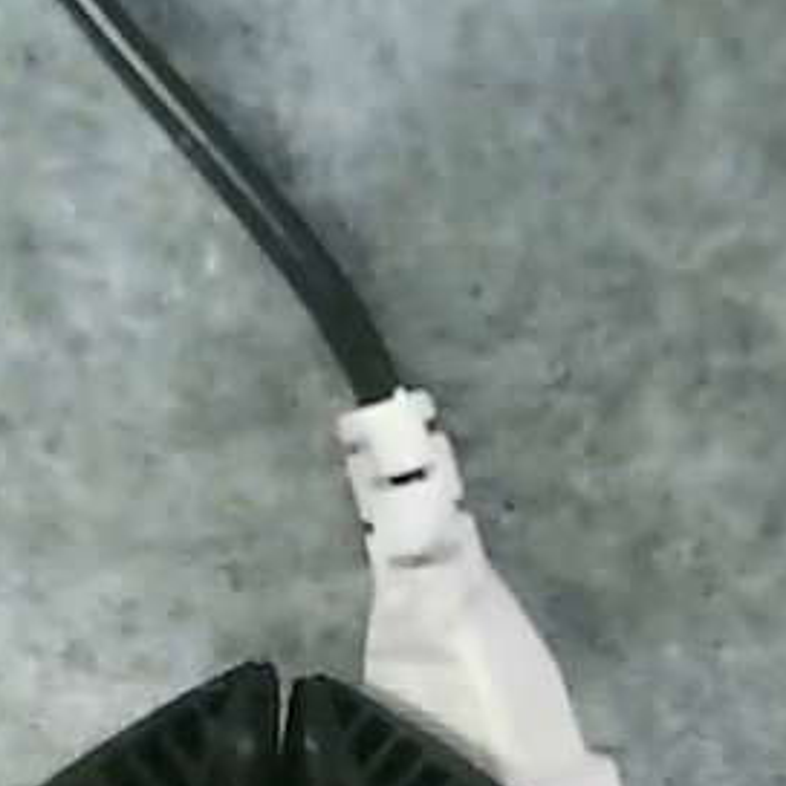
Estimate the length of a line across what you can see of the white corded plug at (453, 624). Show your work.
True size ≈ 1.5 cm
Edge pixels: (366, 669), (513, 595)
Size in pixels = √((513 − 366)² + (669 − 595)²) = 165 px
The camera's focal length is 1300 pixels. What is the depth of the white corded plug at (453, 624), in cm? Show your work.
Depth = focal length × true size ÷ size in pixels = 1300 × 1.5 ÷ 165 = 11.8 cm
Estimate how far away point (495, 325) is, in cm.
11.4
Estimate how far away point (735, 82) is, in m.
0.107
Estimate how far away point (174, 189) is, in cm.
11.1
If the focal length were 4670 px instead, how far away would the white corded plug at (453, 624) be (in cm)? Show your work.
Depth = focal length × true size ÷ size in pixels = 4670 × 1.5 ÷ 165 = 42.5 cm
